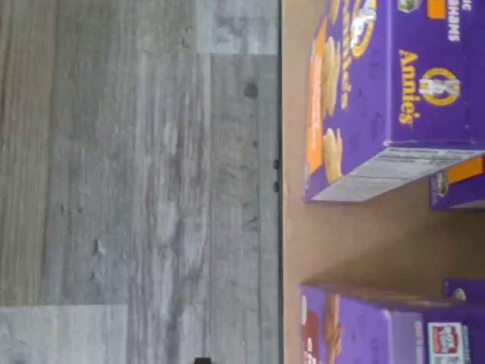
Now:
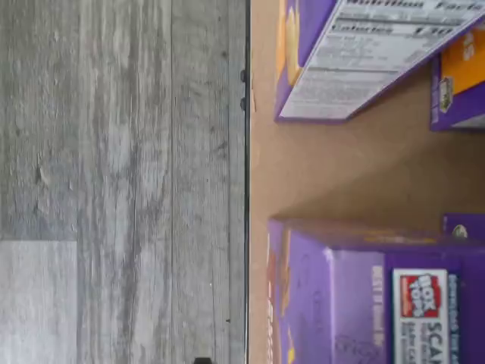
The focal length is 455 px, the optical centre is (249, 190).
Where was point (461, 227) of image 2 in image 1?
[460, 290]
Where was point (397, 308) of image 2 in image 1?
[431, 348]
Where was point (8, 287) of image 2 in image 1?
[65, 347]
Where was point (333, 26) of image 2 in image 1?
[375, 159]
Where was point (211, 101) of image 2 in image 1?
[243, 182]
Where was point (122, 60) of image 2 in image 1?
[170, 149]
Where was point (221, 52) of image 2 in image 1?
[253, 142]
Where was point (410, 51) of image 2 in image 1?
[423, 170]
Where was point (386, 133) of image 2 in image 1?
[395, 213]
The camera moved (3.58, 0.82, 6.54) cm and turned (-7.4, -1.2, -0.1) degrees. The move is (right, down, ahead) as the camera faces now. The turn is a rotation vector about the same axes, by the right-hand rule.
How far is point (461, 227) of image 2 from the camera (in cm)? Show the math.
Same point in image 1: (460, 290)
Lens distortion: small
With the camera's turn undone = (460, 290) rotated by (7.4, 1.2, 0.1) degrees = (467, 231)
Shift in x = 467 − 461 = 6 px, too small to triangulate
Depth by eye ≈ 28.1 cm
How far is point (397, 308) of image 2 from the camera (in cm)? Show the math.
Same point in image 1: (431, 348)
Lens distortion: small
With the camera's turn undone = (431, 348) rotated by (7.4, 1.2, 0.1) degrees = (435, 286)
Shift in x = 435 − 397 = 38 px
Pixels from centre = 435 − 249 = 186 px
Depth = (focal length × move right − pixels from centre × move ahead) ÷ shift = (455 × 3.58 − 186 × 6.54) ÷ 38 = (1628.9 − 1216.44) ÷ 38 = 412.46 ÷ 38 = 10.9 cm
